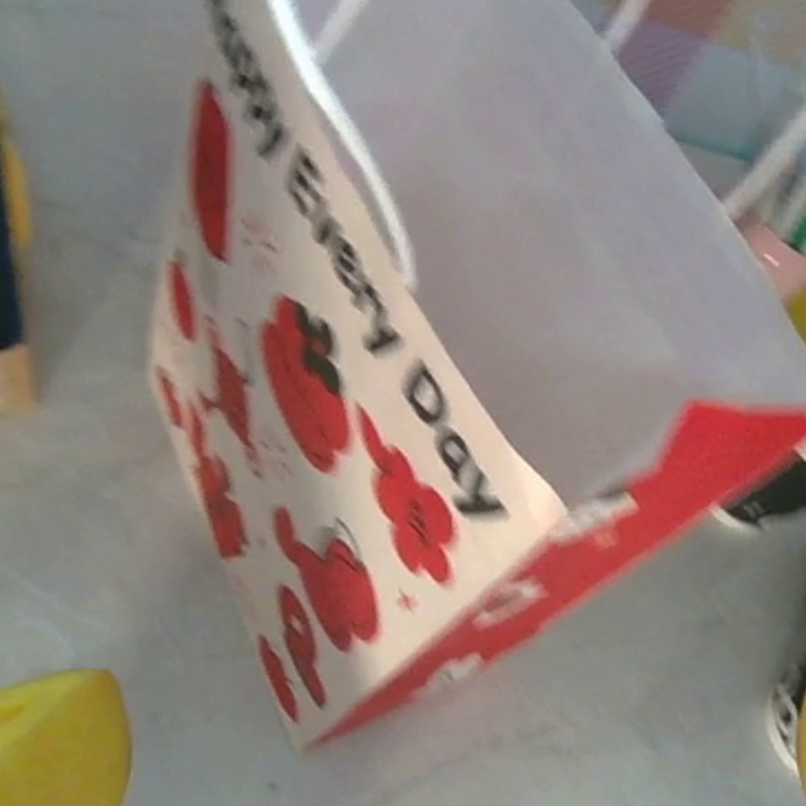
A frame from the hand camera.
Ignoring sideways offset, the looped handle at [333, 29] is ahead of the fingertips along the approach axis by nine inches.
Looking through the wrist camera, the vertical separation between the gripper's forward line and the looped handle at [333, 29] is two inches up.
